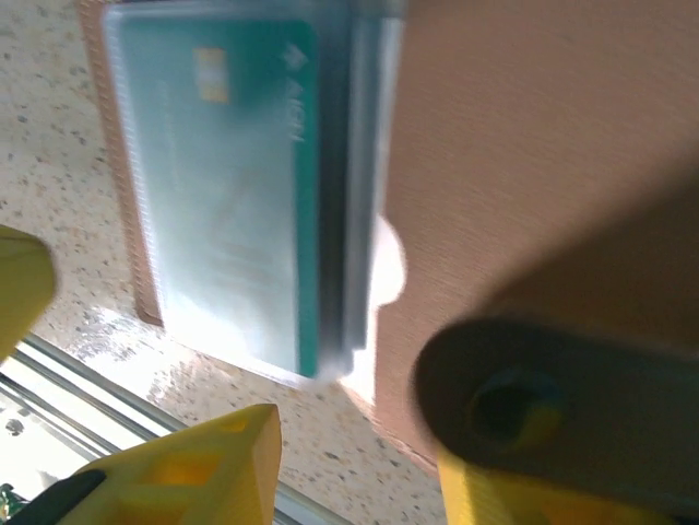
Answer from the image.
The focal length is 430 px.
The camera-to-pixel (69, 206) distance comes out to 15.9 centimeters.
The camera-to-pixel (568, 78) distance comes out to 8.1 centimeters.
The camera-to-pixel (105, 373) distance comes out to 19.5 centimeters.
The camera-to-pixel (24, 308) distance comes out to 9.8 centimeters.
